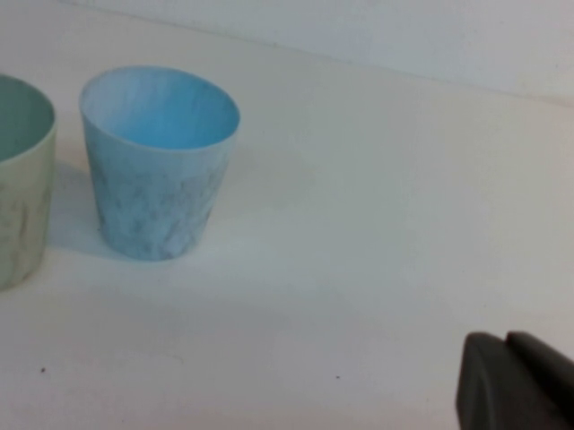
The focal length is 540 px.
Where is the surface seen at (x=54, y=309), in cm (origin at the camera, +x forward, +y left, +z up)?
(26.3, 11.1, -4.0)

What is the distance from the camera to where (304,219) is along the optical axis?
1.147ft

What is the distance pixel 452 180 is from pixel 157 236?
243mm

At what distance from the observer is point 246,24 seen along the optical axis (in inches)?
19.60

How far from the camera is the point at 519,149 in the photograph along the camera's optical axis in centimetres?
47.6

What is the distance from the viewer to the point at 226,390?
0.26 meters

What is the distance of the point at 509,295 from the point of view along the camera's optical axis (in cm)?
34.2

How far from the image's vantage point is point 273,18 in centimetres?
49.5

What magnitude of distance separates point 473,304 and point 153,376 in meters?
0.20

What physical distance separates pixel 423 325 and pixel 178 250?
0.476 feet

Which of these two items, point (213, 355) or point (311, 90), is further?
point (311, 90)

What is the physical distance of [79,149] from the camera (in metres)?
0.34

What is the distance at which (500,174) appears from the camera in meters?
0.44

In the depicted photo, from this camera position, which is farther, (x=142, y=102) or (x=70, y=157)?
(x=70, y=157)

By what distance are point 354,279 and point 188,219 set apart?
10.7 centimetres

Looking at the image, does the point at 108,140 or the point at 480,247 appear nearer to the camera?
the point at 108,140

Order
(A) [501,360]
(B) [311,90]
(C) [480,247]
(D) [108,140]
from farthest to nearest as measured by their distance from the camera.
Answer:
(B) [311,90] → (C) [480,247] → (D) [108,140] → (A) [501,360]

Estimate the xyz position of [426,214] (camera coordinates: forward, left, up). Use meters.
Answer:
(0.384, -0.099, 0.009)

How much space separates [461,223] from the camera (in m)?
0.39

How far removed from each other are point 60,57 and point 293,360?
0.955ft

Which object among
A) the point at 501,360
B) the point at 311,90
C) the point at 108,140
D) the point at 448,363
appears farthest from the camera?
the point at 311,90

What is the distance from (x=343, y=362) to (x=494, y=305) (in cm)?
11.2

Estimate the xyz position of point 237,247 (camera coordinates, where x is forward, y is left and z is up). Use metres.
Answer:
(0.319, 0.028, -0.012)
